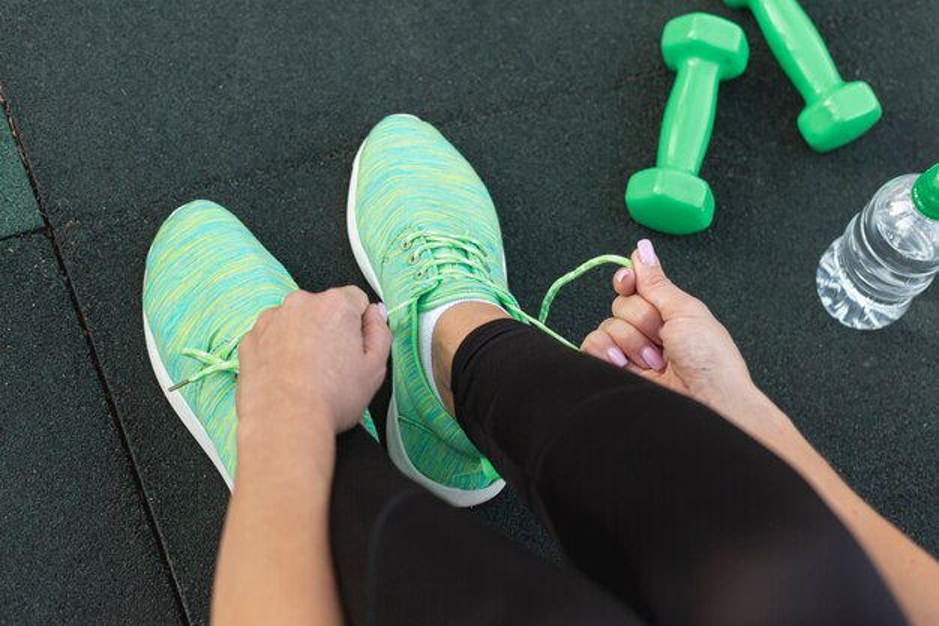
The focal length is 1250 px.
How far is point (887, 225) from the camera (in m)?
0.879
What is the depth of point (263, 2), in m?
0.916
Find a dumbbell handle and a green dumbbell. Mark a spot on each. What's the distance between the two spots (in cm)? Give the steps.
Dumbbell handle: at (689, 116), depth: about 88.1 cm
Green dumbbell: at (687, 123), depth: about 88.1 cm
Difference across the image: about 0.5 cm
Depth difference = 88.1 - 88.1 = 0.0 cm
Straight-line distance = sqrt(difference across the image^2 + depth difference^2) = sqrt(0.5^2 + 0.0^2) = 0.5 cm
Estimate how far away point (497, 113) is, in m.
0.924
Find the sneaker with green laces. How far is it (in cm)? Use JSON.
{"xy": [425, 273], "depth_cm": 79.7}
